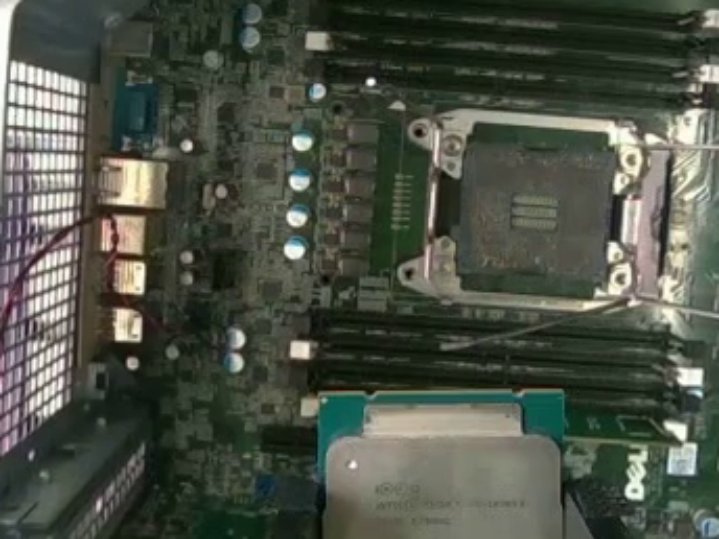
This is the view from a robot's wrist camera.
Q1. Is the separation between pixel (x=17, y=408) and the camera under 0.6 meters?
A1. Yep.

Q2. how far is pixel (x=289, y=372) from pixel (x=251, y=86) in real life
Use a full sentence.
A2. In the real scene, pixel (x=251, y=86) and pixel (x=289, y=372) are separated by 0.111 meters, point to point.

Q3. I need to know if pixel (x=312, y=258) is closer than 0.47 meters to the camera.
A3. Yep.

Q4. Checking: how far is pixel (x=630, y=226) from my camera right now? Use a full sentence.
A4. Pixel (x=630, y=226) lies at roughly 0.317 meters from the camera.

